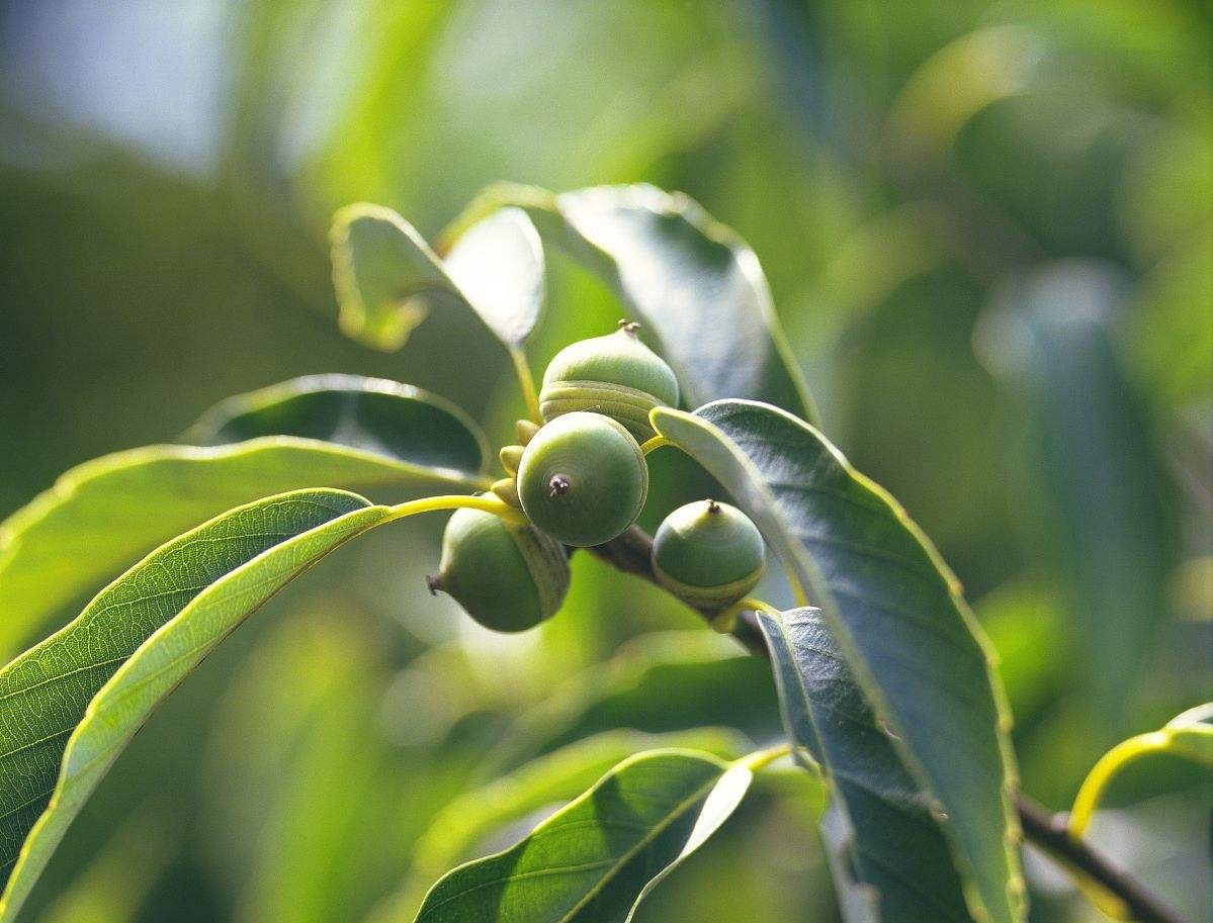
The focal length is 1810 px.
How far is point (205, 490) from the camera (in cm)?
21.9
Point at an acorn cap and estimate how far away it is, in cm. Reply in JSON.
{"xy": [609, 380], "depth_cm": 19.3}
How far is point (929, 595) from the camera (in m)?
0.177
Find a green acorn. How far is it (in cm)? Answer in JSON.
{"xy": [501, 571], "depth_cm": 19.7}
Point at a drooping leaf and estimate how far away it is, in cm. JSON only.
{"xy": [674, 284], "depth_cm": 23.8}
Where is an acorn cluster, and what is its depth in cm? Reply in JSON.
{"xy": [590, 496], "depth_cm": 18.1}
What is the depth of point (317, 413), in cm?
23.0
